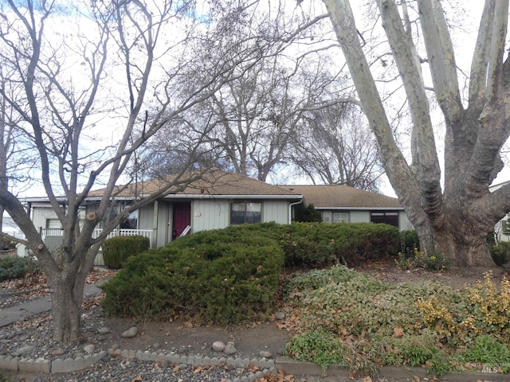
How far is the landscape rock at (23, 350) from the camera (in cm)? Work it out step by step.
Edge pixels: (14, 353), (34, 348)
Real size ≈ 24.8 cm
Size in pixels = √((34 - 14)² + (353 - 348)²) = 21 px
Focal length ≈ 350 px
Distance = focal length · real size / size in pixels = 350 · 24.8 / 21 = 413.3 cm
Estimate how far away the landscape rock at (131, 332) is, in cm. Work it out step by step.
Edge pixels: (121, 336), (138, 328)
Real size ≈ 24.4 cm
Size in pixels = √((138 - 121)² + (336 - 328)²) = 19 px
Distance = focal length · real size / size in pixels = 350 · 24.4 / 19 = 449.5 cm
